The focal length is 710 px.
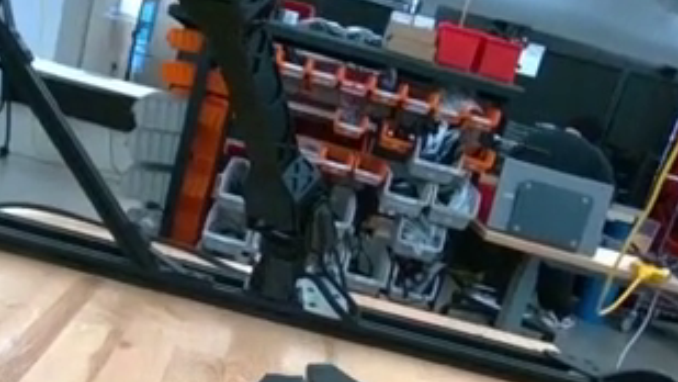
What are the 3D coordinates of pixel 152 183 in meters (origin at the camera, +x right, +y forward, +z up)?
(-0.733, 2.757, 0.032)

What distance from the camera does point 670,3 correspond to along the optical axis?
495.9 cm

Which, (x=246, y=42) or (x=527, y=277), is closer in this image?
(x=246, y=42)

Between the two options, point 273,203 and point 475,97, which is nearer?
point 273,203

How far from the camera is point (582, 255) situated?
237.0 cm

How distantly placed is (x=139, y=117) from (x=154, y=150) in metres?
0.140

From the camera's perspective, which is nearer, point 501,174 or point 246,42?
point 246,42

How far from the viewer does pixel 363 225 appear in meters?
2.439

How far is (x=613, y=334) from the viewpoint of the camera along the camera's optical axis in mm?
3528

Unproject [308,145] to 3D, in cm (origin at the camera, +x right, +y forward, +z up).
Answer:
(-10.7, 237.6, 14.3)

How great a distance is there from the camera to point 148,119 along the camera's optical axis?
107.43 inches

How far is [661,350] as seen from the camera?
12.607ft

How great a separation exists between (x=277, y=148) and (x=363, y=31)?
1.786 metres

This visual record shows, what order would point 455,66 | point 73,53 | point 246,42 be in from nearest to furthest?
point 246,42, point 455,66, point 73,53

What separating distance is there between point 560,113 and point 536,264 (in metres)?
2.267

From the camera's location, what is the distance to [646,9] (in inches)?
194.97

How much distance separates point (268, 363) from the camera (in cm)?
63.0

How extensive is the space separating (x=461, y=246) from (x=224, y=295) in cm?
186.6

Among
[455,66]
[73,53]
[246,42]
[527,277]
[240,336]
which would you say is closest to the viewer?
[246,42]

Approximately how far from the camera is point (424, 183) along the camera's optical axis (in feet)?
7.637

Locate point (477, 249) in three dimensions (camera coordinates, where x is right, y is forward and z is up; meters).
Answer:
(0.467, 2.560, -0.206)

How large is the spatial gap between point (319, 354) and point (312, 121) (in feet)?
5.647

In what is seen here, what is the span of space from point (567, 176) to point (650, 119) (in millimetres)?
2540
